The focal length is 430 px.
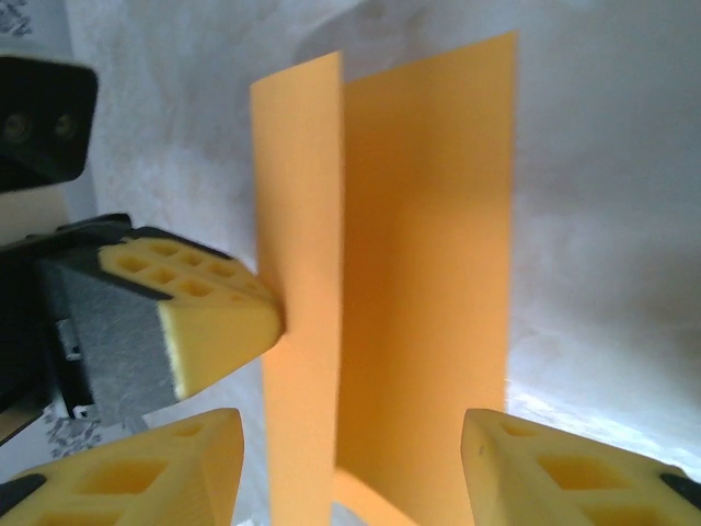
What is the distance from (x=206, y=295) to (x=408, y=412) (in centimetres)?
8.8

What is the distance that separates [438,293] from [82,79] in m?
0.143

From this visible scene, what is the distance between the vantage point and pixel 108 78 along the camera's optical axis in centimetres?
43.7

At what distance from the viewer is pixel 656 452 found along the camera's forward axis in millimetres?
101

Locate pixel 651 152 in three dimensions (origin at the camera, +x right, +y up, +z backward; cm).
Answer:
(6.5, 2.5, -9.3)

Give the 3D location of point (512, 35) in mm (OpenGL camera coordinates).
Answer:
(42, 61, -112)

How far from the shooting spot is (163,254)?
163 mm

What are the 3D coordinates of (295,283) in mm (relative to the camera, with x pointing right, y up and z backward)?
(-19, -5, -145)

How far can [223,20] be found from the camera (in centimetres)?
23.0

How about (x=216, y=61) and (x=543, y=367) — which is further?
(x=216, y=61)

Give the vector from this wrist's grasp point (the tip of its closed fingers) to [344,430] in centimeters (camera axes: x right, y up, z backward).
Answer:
(-0.4, -4.1, -10.9)

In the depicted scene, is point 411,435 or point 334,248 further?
point 411,435

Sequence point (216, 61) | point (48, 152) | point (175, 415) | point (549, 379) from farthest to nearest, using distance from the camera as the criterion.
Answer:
point (175, 415) > point (216, 61) > point (48, 152) > point (549, 379)

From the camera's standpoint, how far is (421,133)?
0.140m

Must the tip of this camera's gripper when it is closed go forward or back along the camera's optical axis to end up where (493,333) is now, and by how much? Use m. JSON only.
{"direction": "forward", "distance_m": 0.038}

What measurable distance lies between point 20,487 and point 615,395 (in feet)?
0.401

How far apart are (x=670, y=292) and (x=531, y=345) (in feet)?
0.125

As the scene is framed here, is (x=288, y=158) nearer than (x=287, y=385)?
Yes

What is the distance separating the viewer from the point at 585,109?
0.332 ft

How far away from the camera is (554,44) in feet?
0.341

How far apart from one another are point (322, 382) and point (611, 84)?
0.376ft

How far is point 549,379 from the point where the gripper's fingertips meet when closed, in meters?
0.061

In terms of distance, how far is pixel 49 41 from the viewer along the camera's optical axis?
1.941 ft

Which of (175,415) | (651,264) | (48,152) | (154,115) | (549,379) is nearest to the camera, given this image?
(651,264)

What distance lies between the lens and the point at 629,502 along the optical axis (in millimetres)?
58

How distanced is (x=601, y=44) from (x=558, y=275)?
55 mm

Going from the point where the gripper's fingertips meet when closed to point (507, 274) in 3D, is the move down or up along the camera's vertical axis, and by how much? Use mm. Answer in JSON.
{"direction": "up", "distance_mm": 33}
